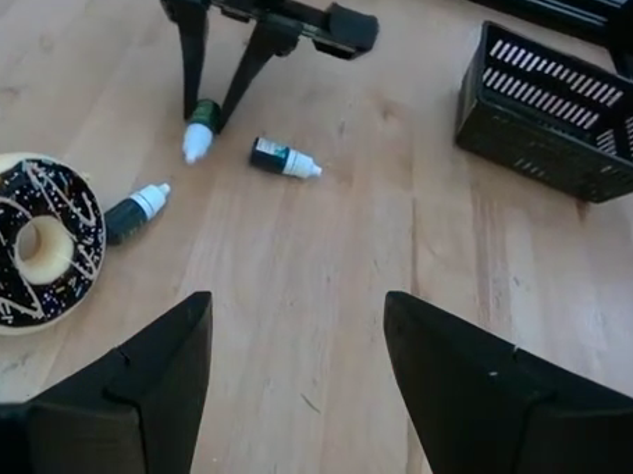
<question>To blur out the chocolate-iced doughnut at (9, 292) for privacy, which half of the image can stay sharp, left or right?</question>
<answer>Right.</answer>
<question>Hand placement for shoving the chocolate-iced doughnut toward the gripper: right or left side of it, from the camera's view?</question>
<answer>Left.</answer>
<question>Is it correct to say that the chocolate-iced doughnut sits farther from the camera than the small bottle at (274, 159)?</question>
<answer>No.</answer>
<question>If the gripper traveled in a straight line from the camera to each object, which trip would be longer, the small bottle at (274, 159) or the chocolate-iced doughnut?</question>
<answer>The small bottle.</answer>
